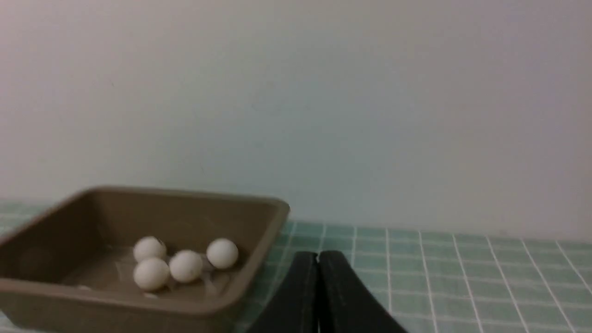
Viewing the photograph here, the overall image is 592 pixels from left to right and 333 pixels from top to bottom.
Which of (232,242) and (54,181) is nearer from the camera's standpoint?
(232,242)

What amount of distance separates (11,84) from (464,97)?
68.4cm

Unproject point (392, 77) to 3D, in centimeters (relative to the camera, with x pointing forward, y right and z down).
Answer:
(55.7, 11.6, -12.9)

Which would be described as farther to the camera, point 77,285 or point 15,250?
point 77,285

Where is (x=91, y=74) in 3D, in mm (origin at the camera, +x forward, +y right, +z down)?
(633, -320, -150)

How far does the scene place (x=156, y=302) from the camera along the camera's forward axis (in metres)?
0.384

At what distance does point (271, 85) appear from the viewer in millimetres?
592

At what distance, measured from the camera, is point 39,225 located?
0.516 m

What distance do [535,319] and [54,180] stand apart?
76.0 cm

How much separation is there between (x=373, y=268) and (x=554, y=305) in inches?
8.58

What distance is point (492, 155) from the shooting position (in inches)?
22.99

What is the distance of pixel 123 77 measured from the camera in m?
0.626

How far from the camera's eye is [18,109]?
0.684 metres

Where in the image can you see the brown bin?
[250,259]

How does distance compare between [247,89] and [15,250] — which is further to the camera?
[247,89]

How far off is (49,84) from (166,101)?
193mm

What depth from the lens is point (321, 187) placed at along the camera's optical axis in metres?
0.654

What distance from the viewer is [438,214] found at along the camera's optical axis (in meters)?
0.642
